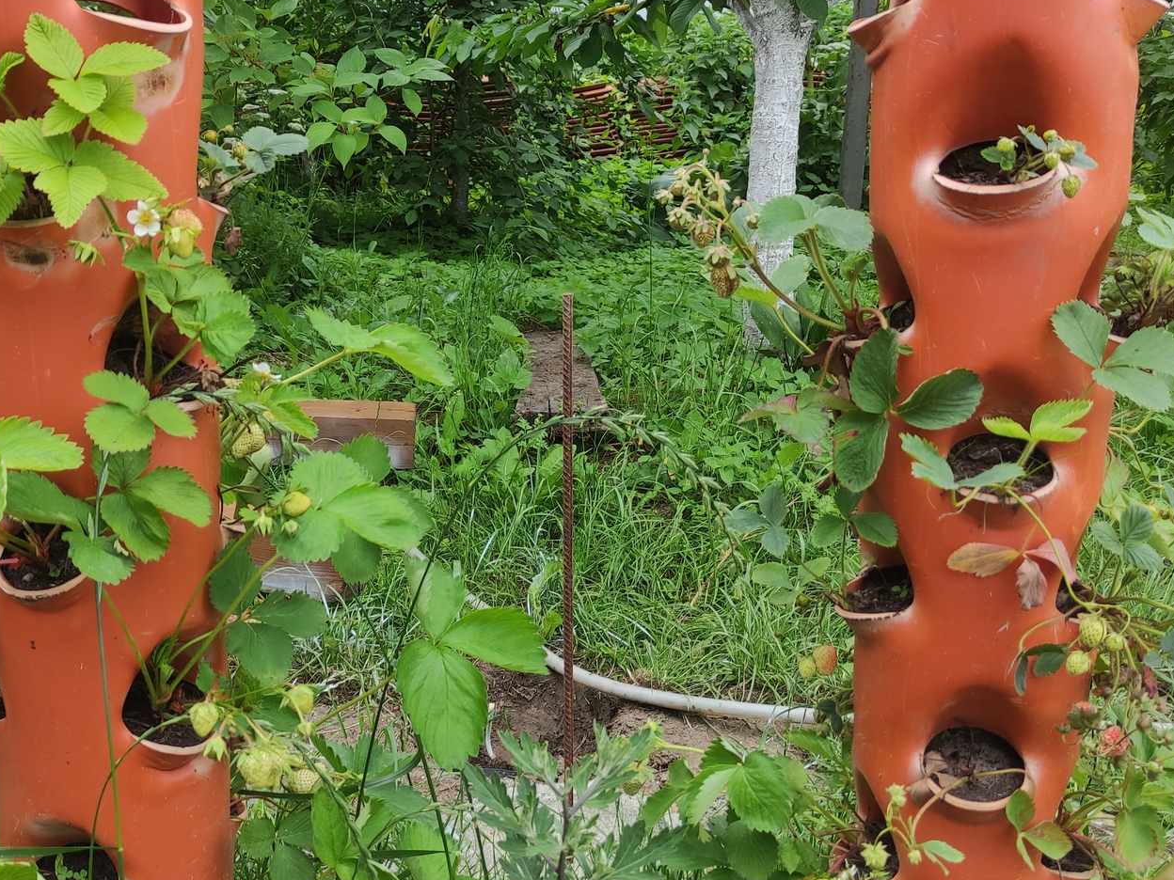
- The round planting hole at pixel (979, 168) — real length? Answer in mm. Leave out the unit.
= 86
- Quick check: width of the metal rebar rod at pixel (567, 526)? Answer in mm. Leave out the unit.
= 10
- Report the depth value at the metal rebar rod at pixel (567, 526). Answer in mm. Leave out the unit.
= 1104
